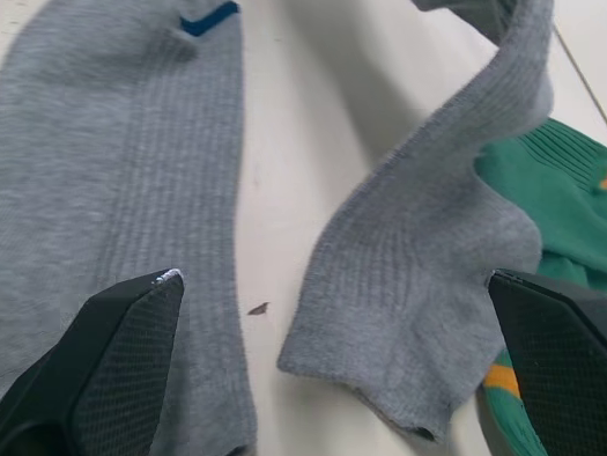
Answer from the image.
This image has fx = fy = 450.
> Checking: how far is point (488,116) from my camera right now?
Depth: 0.111 m.
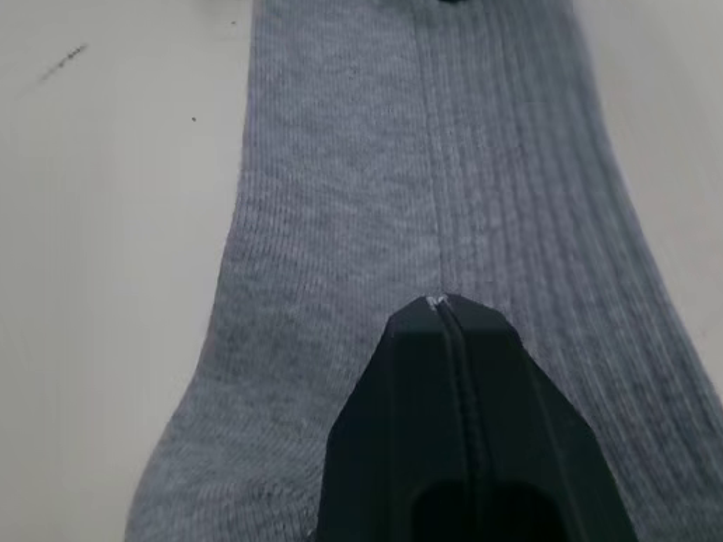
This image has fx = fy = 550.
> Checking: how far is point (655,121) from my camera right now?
Depth: 0.123 m.
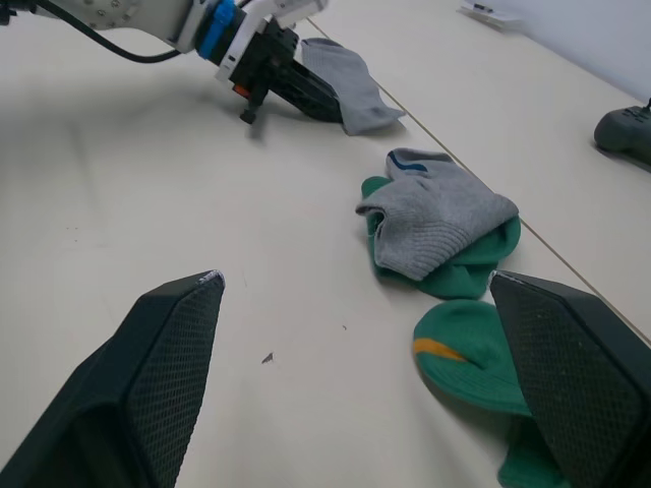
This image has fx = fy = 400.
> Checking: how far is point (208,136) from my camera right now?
Depth: 0.317 m.
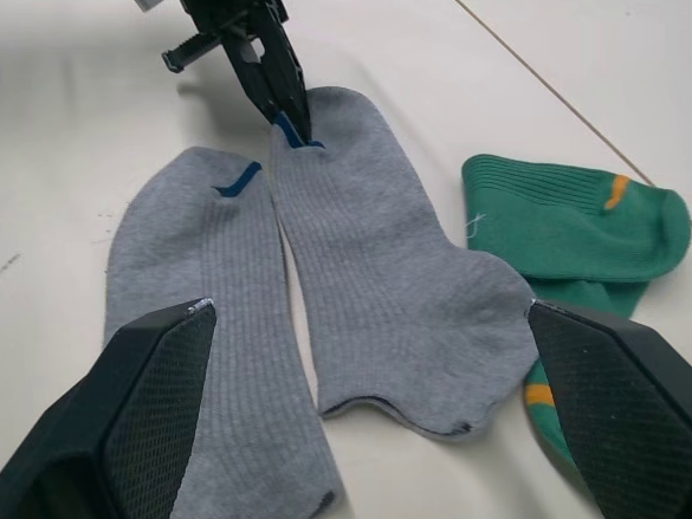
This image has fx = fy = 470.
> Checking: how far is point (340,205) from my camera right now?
Depth: 0.240 m.
